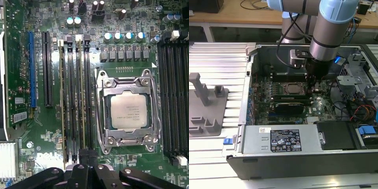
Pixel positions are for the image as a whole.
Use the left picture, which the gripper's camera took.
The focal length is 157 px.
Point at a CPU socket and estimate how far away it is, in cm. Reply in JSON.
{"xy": [128, 111], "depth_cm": 18.7}
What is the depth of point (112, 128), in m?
0.189
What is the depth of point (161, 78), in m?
0.194
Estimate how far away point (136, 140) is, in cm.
18.8
